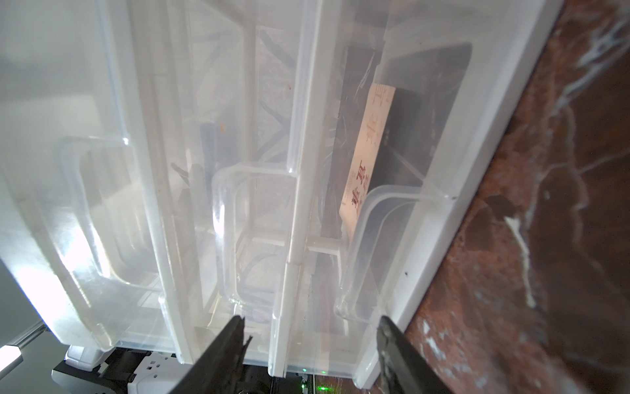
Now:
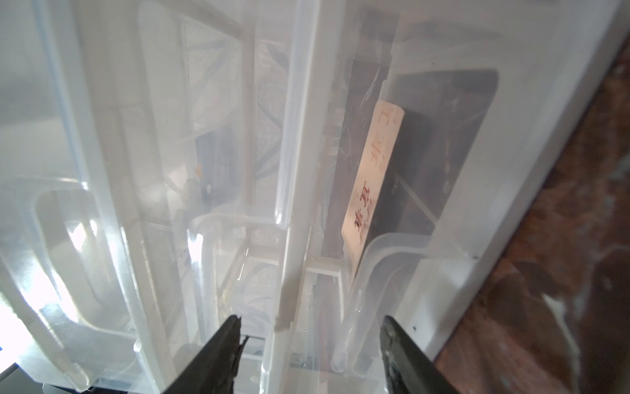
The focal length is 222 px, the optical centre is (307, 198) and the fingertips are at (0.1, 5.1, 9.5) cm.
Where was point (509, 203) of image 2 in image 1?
[479, 147]
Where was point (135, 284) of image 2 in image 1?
[163, 235]
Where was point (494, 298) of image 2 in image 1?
[469, 232]
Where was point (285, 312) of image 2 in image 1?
[296, 258]
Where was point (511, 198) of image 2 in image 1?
[480, 143]
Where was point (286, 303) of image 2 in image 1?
[296, 249]
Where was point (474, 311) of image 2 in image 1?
[455, 247]
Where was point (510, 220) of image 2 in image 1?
[480, 162]
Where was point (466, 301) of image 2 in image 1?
[448, 239]
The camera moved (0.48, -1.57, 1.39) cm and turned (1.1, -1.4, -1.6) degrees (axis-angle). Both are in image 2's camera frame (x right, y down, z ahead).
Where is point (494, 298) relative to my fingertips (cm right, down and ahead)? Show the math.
In image 1: (469, 232)
Lens distortion: small
Without the rotation = (469, 232) rotated by (-1.1, 1.4, 1.6) degrees = (477, 242)
Parallax in y = 242 - 298 = -56 px
Pixels from centre = 242 - 198 = 44 px
Depth = (focal length * move down - pixels from centre * move ahead) / parallax = (222 * (-1.57) - 44 * 1.39) / (-56) = (-348.54 - 61.16) / (-56) = -409.7 / (-56) = 7.3 cm
Right of the camera ≈ 6.2 cm
Down from the camera ≈ 3.1 cm
Offset = (right, down, depth) - fingertips = (6.2, 3.1, 7.3) - (0.1, 5.1, 9.5) = (6.1, -2.0, -2.2) cm
Between the fingers? no
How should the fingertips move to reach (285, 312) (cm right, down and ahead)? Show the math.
In image 1: (296, 258)
Lens distortion: small
Without the rotation = (296, 258) rotated by (-1.1, 1.4, 1.6) degrees = (300, 262)
Parallax in y = 262 - 312 = -50 px
Pixels from centre = 262 - 198 = 64 px
Depth = (focal length * move down - pixels from centre * move ahead) / parallax = (222 * (-1.57) - 64 * 1.39) / (-50) = (-348.54 - 88.96) / (-50) = -437.5 / (-50) = 8.8 cm
Right of the camera ≈ -0.9 cm
Down from the camera ≈ 4.2 cm
Offset = (right, down, depth) - fingertips = (-0.9, 4.2, 8.8) - (0.1, 5.1, 9.5) = (-1.0, -0.9, -0.7) cm
Between the fingers? maybe
